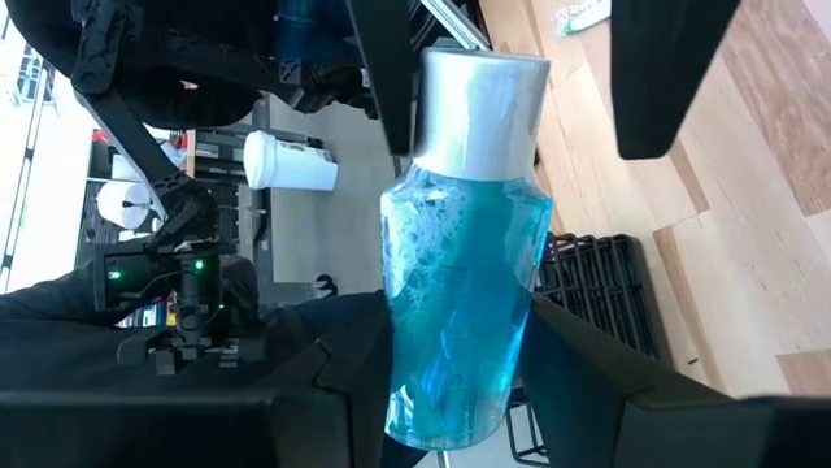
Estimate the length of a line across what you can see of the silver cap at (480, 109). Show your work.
Physical span ≈ 2.1 cm
Edge pixels: (473, 179), (487, 52)
Apparent span = √((487 - 473)² + (179 - 52)²) = 128 px
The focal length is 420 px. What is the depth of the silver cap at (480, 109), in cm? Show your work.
Distance from the camera = focal length · physical span / apparent span = 420 · 2.1 / 128 = 6.9 cm
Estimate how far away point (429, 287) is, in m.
0.08
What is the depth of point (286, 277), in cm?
339.5
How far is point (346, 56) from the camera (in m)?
0.67
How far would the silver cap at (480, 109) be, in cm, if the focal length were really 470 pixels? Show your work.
Distance from the camera = focal length · physical span / apparent span = 470 · 2.1 / 128 = 7.7 cm
